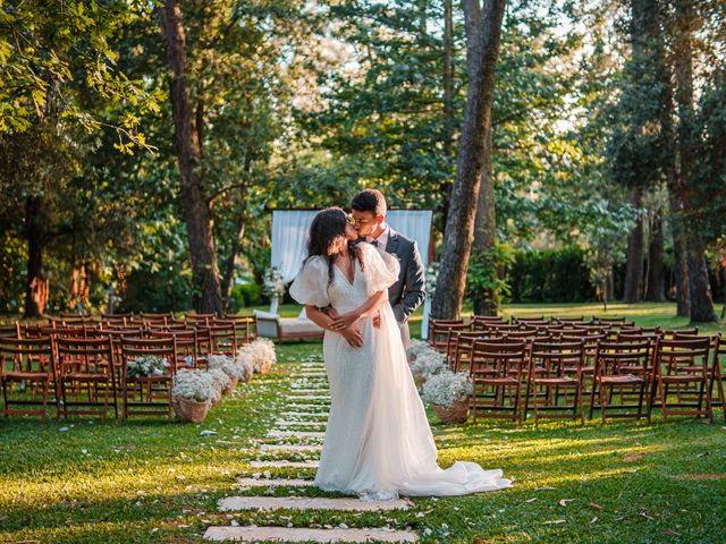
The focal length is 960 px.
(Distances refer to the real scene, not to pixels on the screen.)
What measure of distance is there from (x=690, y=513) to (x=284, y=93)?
69.9 ft

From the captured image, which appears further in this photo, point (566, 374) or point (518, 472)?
point (566, 374)

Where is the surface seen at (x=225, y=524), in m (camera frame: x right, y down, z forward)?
(-0.81, 1.49, 5.69)

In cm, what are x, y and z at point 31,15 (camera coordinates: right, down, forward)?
(-247, -191, 717)

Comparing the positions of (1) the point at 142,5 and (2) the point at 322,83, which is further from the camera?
(2) the point at 322,83

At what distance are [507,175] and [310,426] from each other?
19.3 m

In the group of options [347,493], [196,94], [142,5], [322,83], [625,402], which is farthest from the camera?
[322,83]

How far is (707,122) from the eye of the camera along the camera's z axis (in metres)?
23.0

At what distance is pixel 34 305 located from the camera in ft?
84.5

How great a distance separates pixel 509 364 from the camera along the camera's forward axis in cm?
1111

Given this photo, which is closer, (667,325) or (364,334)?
(364,334)

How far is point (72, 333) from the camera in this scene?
11.9m

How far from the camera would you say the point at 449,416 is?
10.2 meters

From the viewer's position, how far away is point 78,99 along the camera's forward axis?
22.0m

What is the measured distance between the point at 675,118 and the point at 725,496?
2029 cm

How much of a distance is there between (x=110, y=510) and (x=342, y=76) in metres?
22.4

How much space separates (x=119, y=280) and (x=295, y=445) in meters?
22.9

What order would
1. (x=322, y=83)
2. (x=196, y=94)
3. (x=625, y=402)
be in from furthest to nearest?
(x=322, y=83) → (x=196, y=94) → (x=625, y=402)

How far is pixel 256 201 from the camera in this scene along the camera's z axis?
90.5 ft

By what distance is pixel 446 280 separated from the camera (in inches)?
691

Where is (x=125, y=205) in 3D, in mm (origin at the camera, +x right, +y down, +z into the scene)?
(-6493, -1813, 26328)

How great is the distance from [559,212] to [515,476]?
21197mm

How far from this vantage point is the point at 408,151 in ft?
85.4
